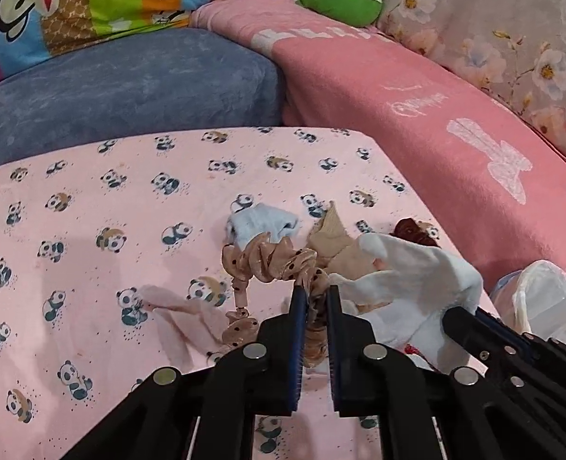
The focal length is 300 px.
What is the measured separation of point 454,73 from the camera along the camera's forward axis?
2.815 ft

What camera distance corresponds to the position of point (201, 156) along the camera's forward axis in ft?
1.162

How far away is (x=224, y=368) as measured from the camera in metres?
0.074

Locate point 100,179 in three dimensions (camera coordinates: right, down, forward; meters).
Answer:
(-0.221, -0.058, 0.301)

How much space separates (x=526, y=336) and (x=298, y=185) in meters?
0.292

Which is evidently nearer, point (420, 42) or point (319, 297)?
point (319, 297)

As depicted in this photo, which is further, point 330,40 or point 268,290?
point 330,40

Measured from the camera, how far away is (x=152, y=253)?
0.856ft

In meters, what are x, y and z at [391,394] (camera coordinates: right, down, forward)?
(0.025, 0.041, 0.061)

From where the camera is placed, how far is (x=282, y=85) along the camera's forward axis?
65.5cm

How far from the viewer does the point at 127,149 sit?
1.111 feet

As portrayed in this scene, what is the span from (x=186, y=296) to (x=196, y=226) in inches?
3.02

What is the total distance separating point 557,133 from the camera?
0.645m

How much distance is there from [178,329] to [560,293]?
1.915 ft

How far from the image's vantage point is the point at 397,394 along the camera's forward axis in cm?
6.0

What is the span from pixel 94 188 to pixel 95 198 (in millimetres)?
16

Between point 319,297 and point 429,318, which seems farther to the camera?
point 429,318

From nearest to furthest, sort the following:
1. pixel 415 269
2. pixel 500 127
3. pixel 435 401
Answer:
1. pixel 435 401
2. pixel 415 269
3. pixel 500 127

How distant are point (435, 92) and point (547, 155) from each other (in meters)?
0.437

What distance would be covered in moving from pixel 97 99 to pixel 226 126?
299mm

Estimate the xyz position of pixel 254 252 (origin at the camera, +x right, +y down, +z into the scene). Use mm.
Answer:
(-14, 11, 140)

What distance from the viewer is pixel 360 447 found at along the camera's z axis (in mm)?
187

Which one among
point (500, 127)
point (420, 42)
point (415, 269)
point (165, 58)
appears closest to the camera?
point (415, 269)
